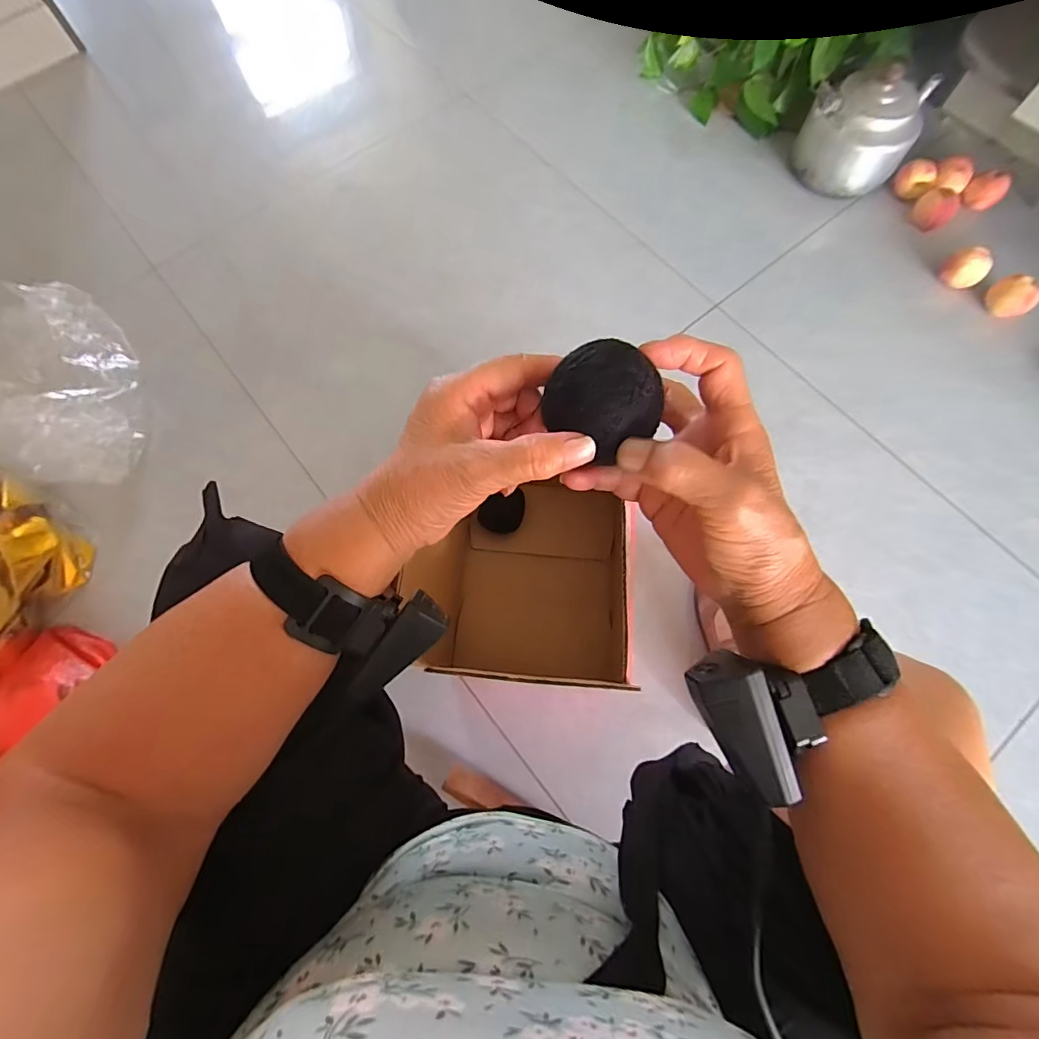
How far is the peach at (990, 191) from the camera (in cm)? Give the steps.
Edge pixels: (967, 209), (1004, 172)
True span ≈ 10.8 cm
Span in the image = √((1004 - 967)² + (209 - 172)²) = 52 px
Focal length ≈ 500 px
Depth = focal length · true span / span in the image = 500 · 10.8 / 52 = 103.8 cm
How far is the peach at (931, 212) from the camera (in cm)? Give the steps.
Edge pixels: (910, 209), (959, 209)
True span ≈ 9.9 cm
Span in the image = 959 - 910 = 49 px
Depth = focal length · true span / span in the image = 500 · 9.9 / 49 = 101.0 cm
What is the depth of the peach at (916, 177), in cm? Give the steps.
Edge pixels: (892, 180), (935, 180)
True span ≈ 8.9 cm
Span in the image = 935 - 892 = 43 px
Depth = focal length · true span / span in the image = 500 · 8.9 / 43 = 103.5 cm
